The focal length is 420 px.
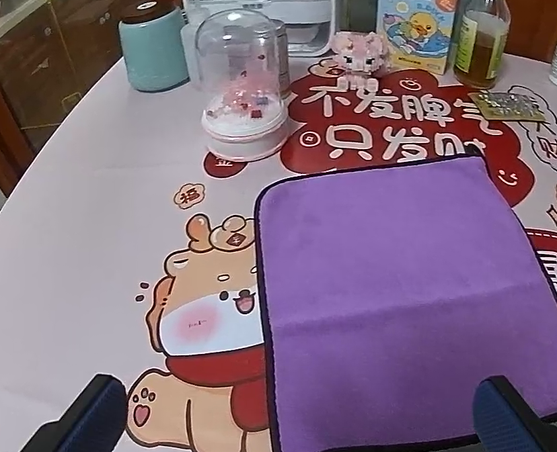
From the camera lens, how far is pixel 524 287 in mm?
355

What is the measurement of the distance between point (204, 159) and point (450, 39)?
0.439 m

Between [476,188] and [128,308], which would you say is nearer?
[128,308]

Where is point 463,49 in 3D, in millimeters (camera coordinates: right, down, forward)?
(283, -282, 557)

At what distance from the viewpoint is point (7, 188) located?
124.6 centimetres

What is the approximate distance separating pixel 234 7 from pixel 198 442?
1.958 feet

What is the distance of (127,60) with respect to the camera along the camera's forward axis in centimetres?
59.3

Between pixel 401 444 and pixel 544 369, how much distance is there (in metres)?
0.155

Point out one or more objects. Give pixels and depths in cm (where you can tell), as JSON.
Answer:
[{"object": "blue box", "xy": [420, 9], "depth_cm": 55.4}, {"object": "purple towel", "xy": [399, 291], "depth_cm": 36.3}, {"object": "round table", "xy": [83, 238], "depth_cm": 43.9}, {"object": "glass dome", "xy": [241, 90]}, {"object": "teal canister", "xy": [154, 46], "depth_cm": 56.5}, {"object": "bottle", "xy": [484, 39], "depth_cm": 52.4}]

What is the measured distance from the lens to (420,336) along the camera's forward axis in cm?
33.4

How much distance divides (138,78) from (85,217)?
27.1 cm

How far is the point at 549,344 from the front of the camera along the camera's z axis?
0.313 m

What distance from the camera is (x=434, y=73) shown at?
62.5cm

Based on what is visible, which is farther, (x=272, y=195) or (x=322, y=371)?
(x=272, y=195)

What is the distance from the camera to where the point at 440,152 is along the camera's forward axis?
0.492 m

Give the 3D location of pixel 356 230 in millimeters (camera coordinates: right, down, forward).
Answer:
(79, 4, 412)

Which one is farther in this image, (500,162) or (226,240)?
(500,162)

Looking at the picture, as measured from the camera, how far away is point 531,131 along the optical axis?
1.711 feet
